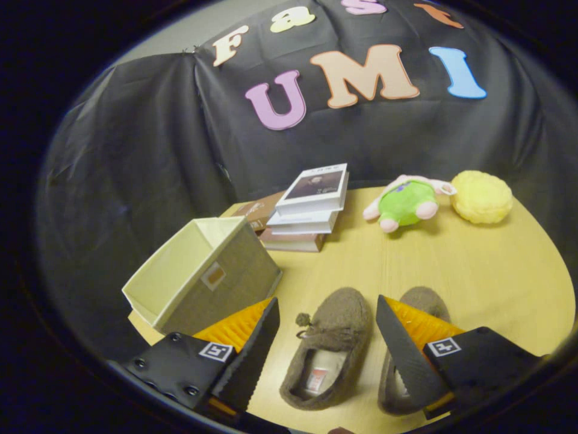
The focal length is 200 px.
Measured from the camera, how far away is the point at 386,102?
0.565 meters

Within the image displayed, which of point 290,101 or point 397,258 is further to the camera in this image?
point 290,101

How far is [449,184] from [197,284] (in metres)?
0.560

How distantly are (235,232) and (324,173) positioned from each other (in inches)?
16.66

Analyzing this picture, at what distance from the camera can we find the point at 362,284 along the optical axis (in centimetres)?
32.8

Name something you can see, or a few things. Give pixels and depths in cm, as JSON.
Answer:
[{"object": "desk", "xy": [481, 271], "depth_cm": 21.4}]

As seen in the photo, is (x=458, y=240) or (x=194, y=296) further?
(x=458, y=240)

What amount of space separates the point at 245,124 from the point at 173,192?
0.540m

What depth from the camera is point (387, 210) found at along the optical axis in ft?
1.311

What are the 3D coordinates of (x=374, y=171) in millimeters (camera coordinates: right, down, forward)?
(360, -230, 772)

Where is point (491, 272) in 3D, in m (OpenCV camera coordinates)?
(0.356, 0.115, 0.197)

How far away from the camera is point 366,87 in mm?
564

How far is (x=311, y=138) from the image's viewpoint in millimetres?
830

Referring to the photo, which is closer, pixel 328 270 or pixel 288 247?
pixel 328 270

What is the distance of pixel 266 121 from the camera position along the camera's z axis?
87.9 centimetres

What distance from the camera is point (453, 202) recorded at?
0.363 m

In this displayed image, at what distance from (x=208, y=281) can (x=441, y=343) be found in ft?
0.901

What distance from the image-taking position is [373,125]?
654 mm
